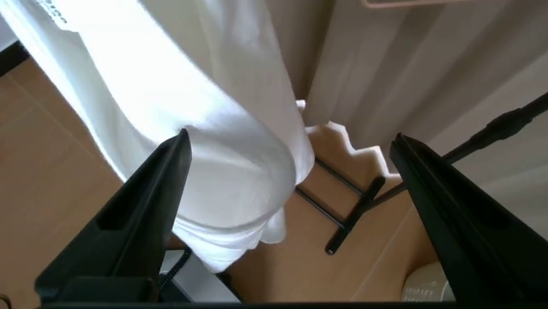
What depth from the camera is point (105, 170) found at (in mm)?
1228

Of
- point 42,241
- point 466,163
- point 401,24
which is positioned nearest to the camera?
point 401,24

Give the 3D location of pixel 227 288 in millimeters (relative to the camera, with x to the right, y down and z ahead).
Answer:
(-141, 409, 842)

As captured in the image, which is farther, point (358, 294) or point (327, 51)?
point (358, 294)

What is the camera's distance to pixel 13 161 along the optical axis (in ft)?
4.012

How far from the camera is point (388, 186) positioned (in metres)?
1.224

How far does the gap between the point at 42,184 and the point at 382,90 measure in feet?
4.687

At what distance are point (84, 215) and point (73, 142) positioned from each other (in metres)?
0.356

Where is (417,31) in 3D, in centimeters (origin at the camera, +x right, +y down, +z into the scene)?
(34.6, -29.7, 67.0)

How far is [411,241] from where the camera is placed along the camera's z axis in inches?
45.17

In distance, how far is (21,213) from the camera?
3.762 ft

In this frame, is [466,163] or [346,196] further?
[346,196]

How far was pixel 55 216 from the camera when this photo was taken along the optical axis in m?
1.149

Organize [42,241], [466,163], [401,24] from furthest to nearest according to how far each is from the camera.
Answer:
[42,241] → [466,163] → [401,24]

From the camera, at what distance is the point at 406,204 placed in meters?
1.201

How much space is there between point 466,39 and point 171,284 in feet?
3.400

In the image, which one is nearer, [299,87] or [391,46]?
[391,46]

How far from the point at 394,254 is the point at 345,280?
22.9cm

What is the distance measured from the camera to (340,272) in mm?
1101

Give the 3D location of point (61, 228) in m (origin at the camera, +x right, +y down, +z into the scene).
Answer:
(-0.882, 0.308, 1.133)

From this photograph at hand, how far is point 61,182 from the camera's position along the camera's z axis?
1.201m

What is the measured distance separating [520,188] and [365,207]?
1.518 feet

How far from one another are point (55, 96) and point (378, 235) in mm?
1643
